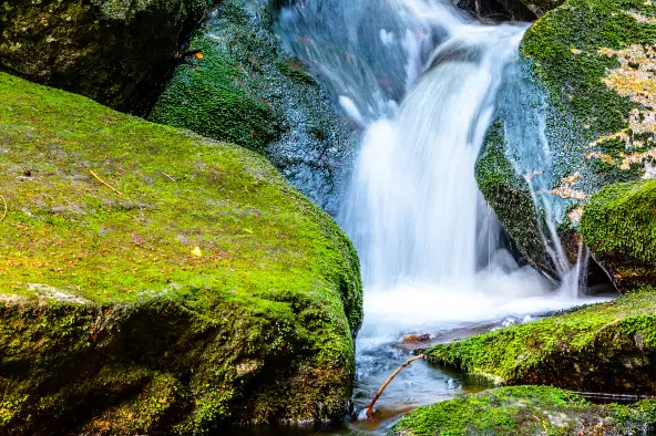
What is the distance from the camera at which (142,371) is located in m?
3.58

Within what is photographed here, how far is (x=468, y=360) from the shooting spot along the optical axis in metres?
4.79

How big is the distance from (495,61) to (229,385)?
547 cm

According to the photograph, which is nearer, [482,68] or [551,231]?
[551,231]

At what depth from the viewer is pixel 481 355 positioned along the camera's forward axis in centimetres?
471

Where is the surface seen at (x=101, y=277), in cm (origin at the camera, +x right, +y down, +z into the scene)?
(-101, 26, 361)

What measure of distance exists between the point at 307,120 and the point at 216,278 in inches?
170

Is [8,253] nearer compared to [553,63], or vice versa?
[8,253]

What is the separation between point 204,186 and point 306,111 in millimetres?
3079

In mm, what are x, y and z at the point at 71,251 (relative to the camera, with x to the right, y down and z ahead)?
(-1213, 157, 3842)

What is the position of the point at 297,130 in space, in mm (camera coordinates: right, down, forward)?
(-299, -876, 7781)

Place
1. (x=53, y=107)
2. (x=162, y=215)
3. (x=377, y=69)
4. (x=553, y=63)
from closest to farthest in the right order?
(x=162, y=215) < (x=53, y=107) < (x=553, y=63) < (x=377, y=69)

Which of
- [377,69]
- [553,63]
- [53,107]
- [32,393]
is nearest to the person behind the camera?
[32,393]

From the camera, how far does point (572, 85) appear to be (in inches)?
264

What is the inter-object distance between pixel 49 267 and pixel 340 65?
549 centimetres

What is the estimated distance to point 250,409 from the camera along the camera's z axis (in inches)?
149

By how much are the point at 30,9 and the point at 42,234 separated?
3.01 metres

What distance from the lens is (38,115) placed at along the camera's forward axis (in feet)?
18.5

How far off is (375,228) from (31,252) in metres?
4.23

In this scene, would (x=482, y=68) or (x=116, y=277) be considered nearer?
(x=116, y=277)

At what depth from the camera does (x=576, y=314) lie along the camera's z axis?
490 cm

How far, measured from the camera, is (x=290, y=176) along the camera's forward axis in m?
7.55

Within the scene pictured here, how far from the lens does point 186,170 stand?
5184 mm
